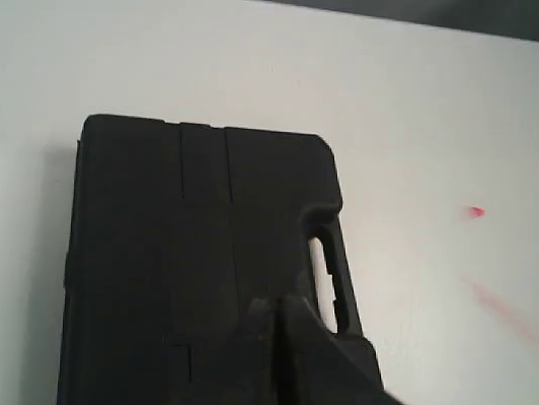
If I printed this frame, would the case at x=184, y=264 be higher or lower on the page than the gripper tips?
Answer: higher
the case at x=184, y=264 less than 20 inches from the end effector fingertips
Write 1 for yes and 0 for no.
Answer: 1
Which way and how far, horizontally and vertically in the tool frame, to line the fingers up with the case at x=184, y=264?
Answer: left by 2.5 inches, down by 3.0 inches
